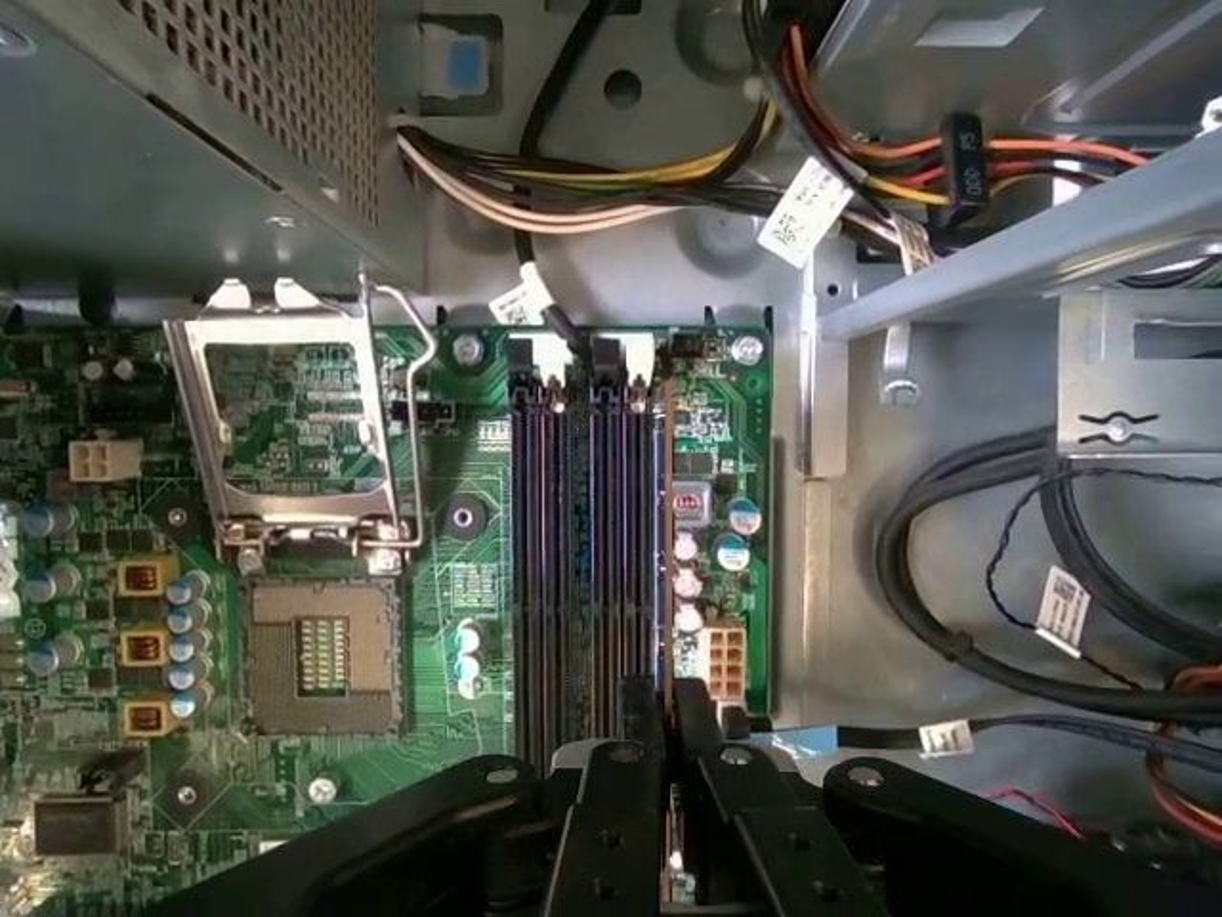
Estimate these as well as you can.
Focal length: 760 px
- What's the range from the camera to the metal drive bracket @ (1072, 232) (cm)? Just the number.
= 9.1
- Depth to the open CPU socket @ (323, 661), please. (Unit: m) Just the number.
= 0.198
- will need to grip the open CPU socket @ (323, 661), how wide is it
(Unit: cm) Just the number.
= 3.9
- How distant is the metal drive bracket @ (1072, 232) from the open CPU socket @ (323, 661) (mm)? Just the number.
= 188
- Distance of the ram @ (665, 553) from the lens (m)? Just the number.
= 0.188
